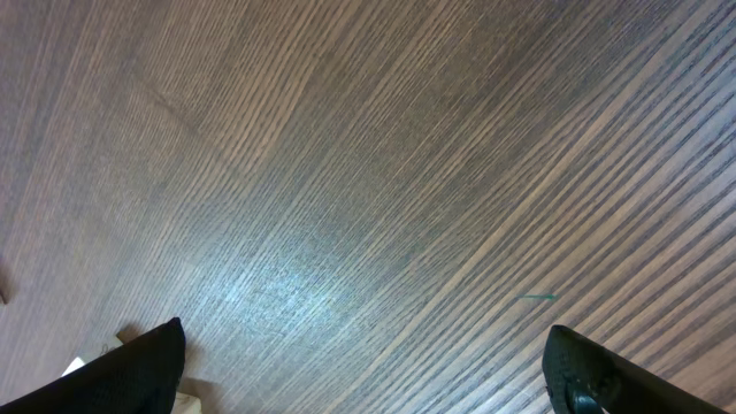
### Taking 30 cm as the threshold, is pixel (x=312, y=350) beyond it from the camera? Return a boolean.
False

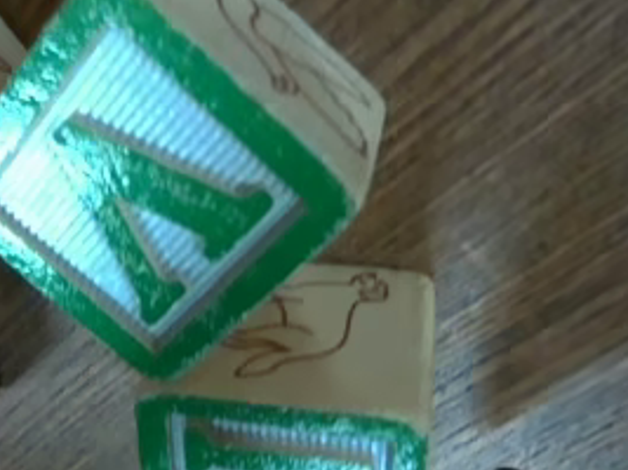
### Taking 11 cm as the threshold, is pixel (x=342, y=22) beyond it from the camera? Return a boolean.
False

